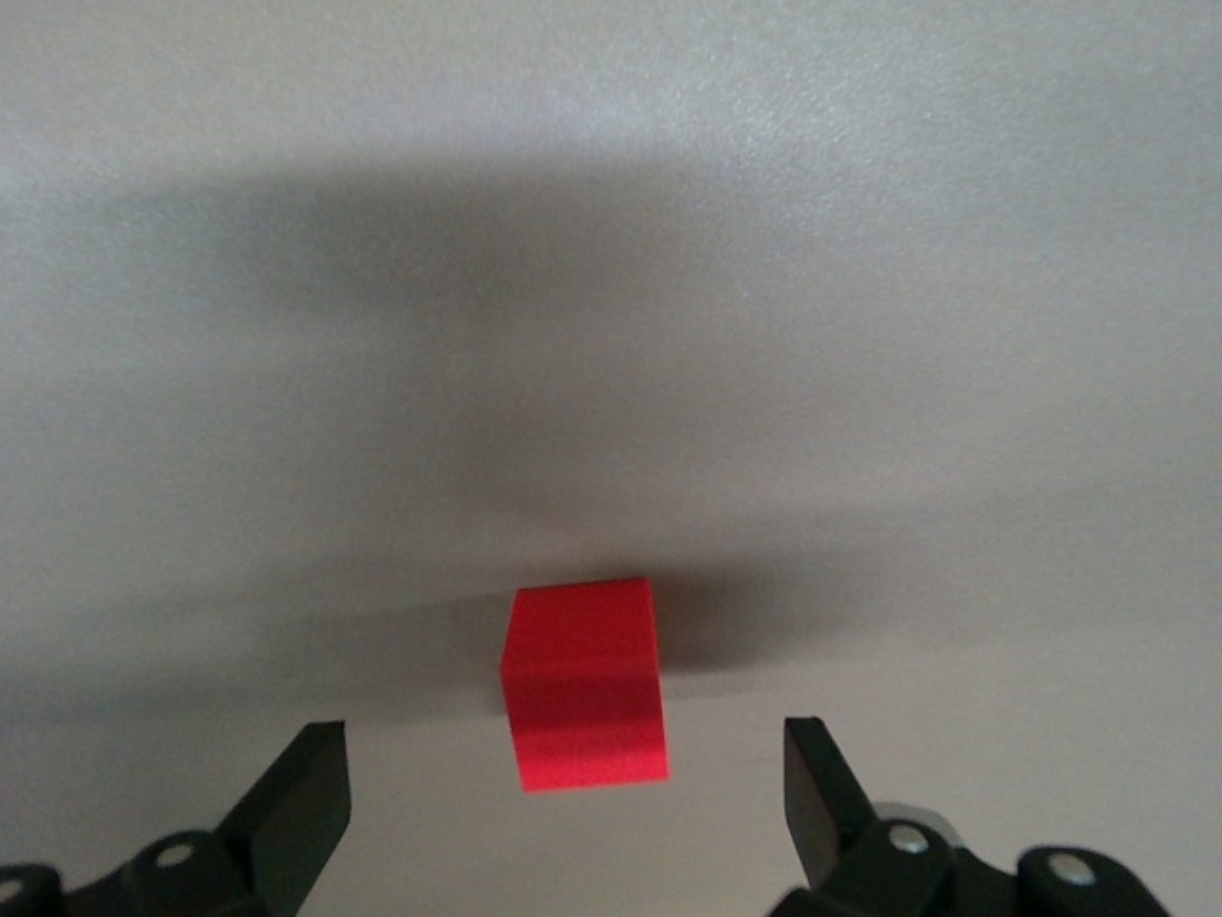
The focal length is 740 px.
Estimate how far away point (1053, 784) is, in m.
0.216
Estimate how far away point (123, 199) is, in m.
0.159
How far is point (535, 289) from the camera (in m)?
0.167
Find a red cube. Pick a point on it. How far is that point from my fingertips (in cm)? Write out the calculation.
Where the fingertips would meet: pixel (566, 731), depth ≈ 16.4 cm
Red cube: pixel (579, 663), depth ≈ 16.5 cm
Ahead = object depth - fingertip depth = 16.5 - 16.4 = 0.1 cm
Right of the fingertips ≈ 0.3 cm
Down from the fingertips ≈ -1.5 cm
Distance = √(ahead² + right² + down²) = √(0.1² + 0.3² + (-1.5)²) = 1.5 cm
